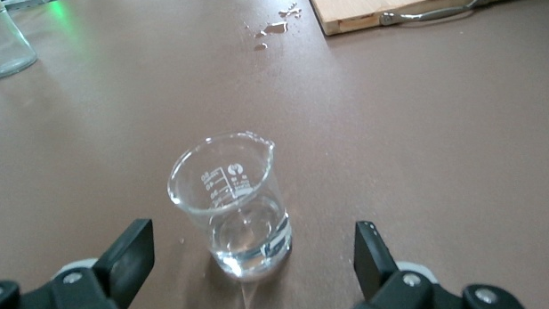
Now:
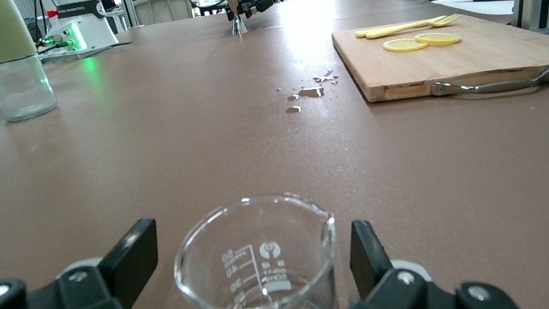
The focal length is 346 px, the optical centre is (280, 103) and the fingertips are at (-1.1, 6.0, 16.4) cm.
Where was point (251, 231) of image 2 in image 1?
[219, 159]
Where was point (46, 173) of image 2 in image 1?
[48, 124]
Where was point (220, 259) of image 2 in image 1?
[199, 179]
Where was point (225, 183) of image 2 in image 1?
[204, 120]
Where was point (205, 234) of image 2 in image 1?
[185, 166]
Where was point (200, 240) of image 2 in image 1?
[182, 170]
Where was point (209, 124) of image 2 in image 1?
[186, 66]
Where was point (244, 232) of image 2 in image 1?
[213, 160]
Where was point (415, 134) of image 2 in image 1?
[362, 64]
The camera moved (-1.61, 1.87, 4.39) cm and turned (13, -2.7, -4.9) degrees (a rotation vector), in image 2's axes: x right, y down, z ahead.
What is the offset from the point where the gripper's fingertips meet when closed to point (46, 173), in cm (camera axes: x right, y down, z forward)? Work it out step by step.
In image 1: (48, 124)
Lens distortion: small
Without the rotation = (48, 124) rotated by (-13, 2.7, 4.9) degrees = (59, 184)
Shift in x = 59 - 46 = 13 px
Pixels from centre = 59 - 280 = -221 px
Depth = (focal length × move right - pixels from centre × move ahead) / shift = (346 × (-1.61) - (-221) × 4.39) / 13 = (-557.06 - (-970.19)) / 13 = 413.13 / 13 = 31.8 cm
Right of the camera ≈ -21.7 cm
Down from the camera ≈ 6.5 cm
Offset = (right, down, depth) - fingertips = (-21.7, 6.5, 31.8) - (-1.1, 6.0, 16.4) = (-20.6, 0.5, 15.4) cm
Between the fingers? no
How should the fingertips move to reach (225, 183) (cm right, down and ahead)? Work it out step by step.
In image 1: (204, 120)
Lens distortion: small
Without the rotation = (204, 120) rotated by (-13, 2.7, 4.9) degrees = (214, 194)
Shift in x = 214 - 225 = -11 px
Pixels from centre = 214 - 280 = -66 px
Depth = (focal length × move right - pixels from centre × move ahead) / shift = (346 × (-1.61) - (-66) × 4.39) / (-11) = (-557.06 - (-289.74)) / (-11) = -267.32 / (-11) = 24.3 cm
Right of the camera = (x - centre x) × depth / focal length = (225 - 280) × 24.3 / 346 = -3.9 cm
Down from the camera = (y - centre y) × depth / focal length = (183 - 103) × 24.3 / 346 = 5.6 cm
Offset = (right, down, depth) - fingertips = (-3.9, 5.6, 24.3) - (-1.1, 6.0, 16.4) = (-2.8, -0.4, 7.9) cm
Between the fingers? no
